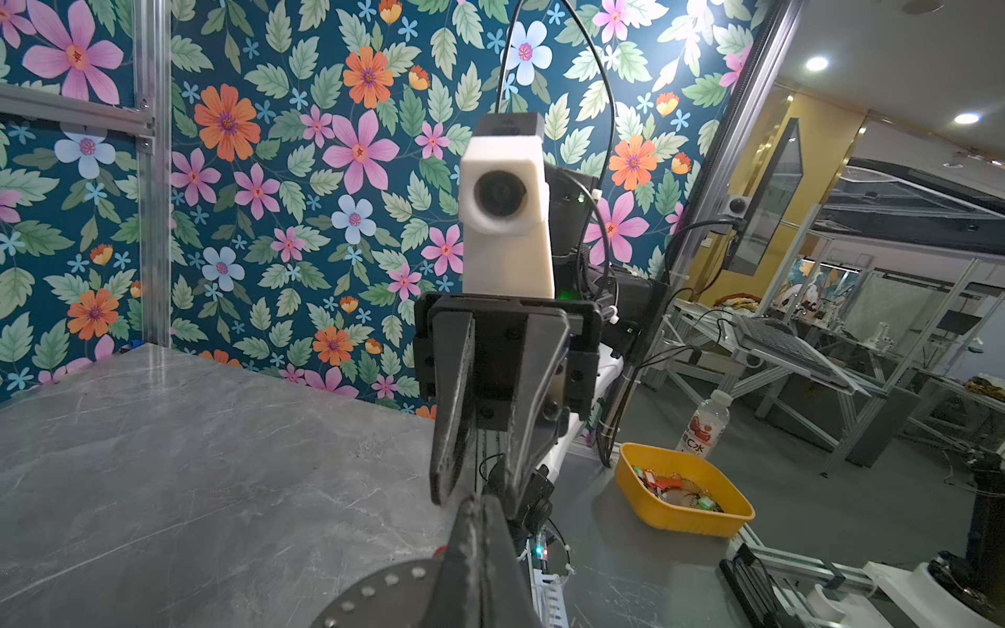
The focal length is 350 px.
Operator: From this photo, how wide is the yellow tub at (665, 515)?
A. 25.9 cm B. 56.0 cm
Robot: A.
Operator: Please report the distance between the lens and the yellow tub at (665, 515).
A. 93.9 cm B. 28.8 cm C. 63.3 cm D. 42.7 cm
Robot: C.
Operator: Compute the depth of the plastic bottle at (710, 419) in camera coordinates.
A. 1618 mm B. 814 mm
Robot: B.
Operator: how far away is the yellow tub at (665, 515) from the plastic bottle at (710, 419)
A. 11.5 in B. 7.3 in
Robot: A.
